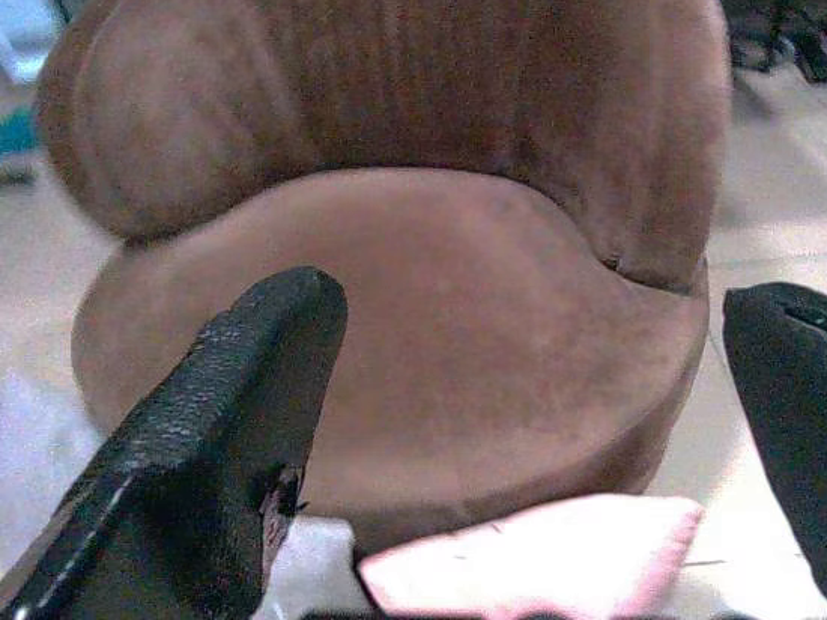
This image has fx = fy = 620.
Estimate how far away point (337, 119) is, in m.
0.866
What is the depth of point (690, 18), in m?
0.590
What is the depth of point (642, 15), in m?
0.607
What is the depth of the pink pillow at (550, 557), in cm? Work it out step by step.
Actual span ≈ 25.3 cm
Opposite edges: (370, 557), (683, 557)
Apparent span = 683 − 370 = 313 px
Depth = focal length × actual span ÷ apparent span = 620 × 25.3 ÷ 313 = 50.1 cm
